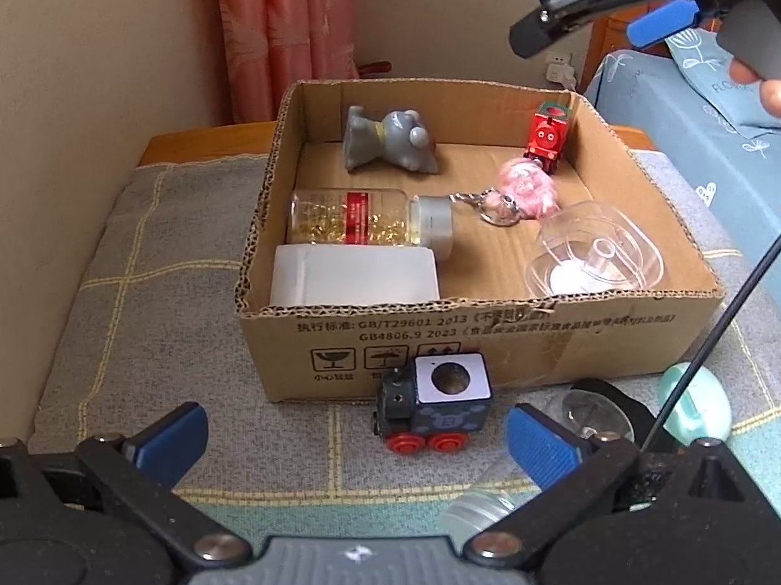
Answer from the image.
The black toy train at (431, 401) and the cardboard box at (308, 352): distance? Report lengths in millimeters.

59 mm

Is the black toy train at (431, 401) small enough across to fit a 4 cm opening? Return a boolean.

false

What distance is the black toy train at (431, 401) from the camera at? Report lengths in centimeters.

20 cm

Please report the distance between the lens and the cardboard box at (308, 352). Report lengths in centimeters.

21 cm

